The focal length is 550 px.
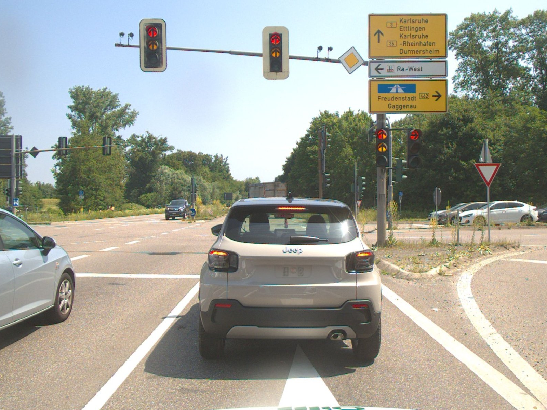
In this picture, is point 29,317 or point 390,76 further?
point 390,76

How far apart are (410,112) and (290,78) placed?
12.4 feet

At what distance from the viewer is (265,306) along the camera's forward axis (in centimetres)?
490

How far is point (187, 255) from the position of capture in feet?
52.1

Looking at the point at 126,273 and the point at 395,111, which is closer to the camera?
the point at 126,273

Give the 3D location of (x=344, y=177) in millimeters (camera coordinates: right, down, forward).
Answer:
(8702, -3244, 67463)

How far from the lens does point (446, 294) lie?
9122 millimetres

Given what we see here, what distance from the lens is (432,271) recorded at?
1122cm

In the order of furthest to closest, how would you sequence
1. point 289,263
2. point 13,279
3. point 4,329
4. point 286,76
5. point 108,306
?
1. point 286,76
2. point 108,306
3. point 13,279
4. point 4,329
5. point 289,263

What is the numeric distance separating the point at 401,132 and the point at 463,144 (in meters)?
24.6

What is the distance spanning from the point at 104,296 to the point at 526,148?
50089 mm

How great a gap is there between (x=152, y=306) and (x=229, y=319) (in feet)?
11.3

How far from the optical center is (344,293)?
488 centimetres

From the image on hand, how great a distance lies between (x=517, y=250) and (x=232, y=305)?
13.8 m

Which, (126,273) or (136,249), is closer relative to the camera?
(126,273)

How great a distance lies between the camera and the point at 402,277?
1121 cm

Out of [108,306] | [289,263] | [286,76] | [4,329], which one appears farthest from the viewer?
[286,76]

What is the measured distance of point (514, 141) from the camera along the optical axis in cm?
5174

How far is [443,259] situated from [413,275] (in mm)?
2202

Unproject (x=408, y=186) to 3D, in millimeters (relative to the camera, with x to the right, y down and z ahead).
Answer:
(14526, -1947, 59080)

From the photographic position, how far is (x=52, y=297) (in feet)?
21.1

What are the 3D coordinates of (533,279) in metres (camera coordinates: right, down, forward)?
(5.23, 1.42, 10.93)

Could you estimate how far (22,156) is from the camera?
41.6 m
